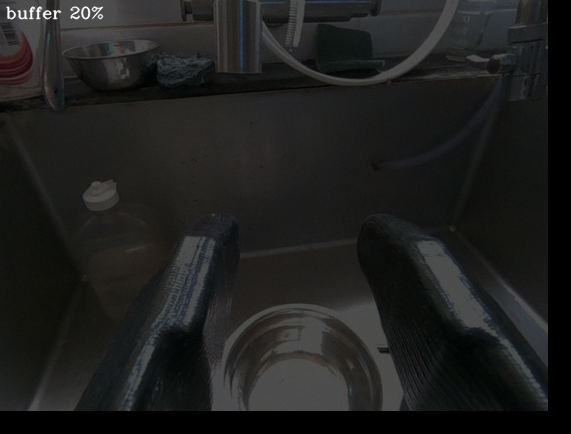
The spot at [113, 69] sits 306 millimetres from the camera.
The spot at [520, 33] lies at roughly 239 millimetres from the camera.
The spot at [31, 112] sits 306 millimetres from the camera.
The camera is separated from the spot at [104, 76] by 308 millimetres.
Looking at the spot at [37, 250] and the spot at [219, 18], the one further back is the spot at [37, 250].
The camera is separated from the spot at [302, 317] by 340 millimetres.
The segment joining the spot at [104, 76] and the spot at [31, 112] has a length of 73 millimetres.
